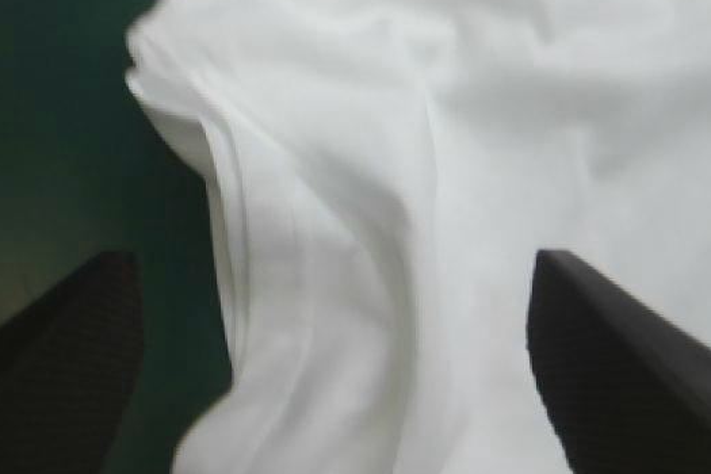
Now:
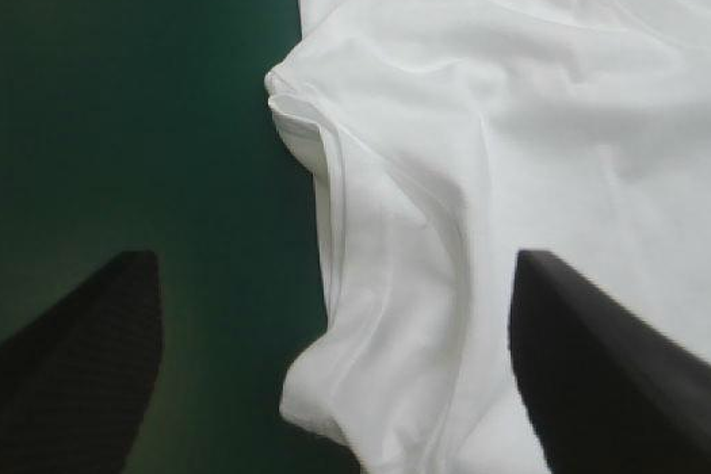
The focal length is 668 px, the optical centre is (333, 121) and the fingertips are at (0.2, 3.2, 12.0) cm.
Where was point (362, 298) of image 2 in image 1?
[275, 344]
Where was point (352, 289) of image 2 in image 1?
[262, 333]
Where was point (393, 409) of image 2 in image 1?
out of view
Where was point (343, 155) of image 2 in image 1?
[239, 157]
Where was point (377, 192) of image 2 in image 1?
[289, 210]
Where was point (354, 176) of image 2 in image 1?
[256, 188]
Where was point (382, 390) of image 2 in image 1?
[302, 472]
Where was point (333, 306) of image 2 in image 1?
[239, 357]
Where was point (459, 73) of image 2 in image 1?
[394, 31]
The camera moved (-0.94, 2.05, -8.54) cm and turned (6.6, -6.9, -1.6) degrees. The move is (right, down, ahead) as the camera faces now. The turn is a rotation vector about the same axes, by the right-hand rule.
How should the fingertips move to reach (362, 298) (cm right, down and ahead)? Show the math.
Match in image 1: (275, 344)
Lens distortion: small
With the camera's turn undone = (275, 344) rotated by (-6.6, 6.9, 1.6) degrees = (347, 432)
Shift in y = 432 - 298 = 134 px
Pixels from centre = 432 - 121 = 311 px
Depth = (focal length * move down - pixels from centre * move ahead) / shift = (668 * 2.05 - 311 * (-8.54)) / 134 = (1369.4 - (-2655.94)) / 134 = 4025.34 / 134 = 30.0 cm
Right of the camera = (x - centre x) * depth / focal length = (362 - 333) * 30.0 / 668 = 1.3 cm
Down from the camera = (y - centre y) * depth / focal length = (298 - 121) * 30.0 / 668 = 7.9 cm
From the fingertips = (right, down, depth) - fingertips = (1.3, 7.9, 30.0) - (0.2, 3.2, 12.0) = (1.1, 4.7, 18.0) cm
Between the fingers? no
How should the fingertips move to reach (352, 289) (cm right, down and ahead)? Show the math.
Match in image 1: (262, 333)
Lens distortion: small
With the camera's turn undone = (262, 333) rotated by (-6.6, 6.9, 1.6) degrees = (334, 419)
Shift in y = 419 - 289 = 130 px
Pixels from centre = 419 - 121 = 298 px
Depth = (focal length * move down - pixels from centre * move ahead) / shift = (668 * 2.05 - 298 * (-8.54)) / 130 = (1369.4 - (-2544.92)) / 130 = 3914.32 / 130 = 30.1 cm
Right of the camera = (x - centre x) * depth / focal length = (352 - 333) * 30.1 / 668 = 0.9 cm
Down from the camera = (y - centre y) * depth / focal length = (289 - 121) * 30.1 / 668 = 7.6 cm
From the fingertips = (right, down, depth) - fingertips = (0.9, 7.6, 30.1) - (0.2, 3.2, 12.0) = (0.7, 4.4, 18.1) cm
Between the fingers? no
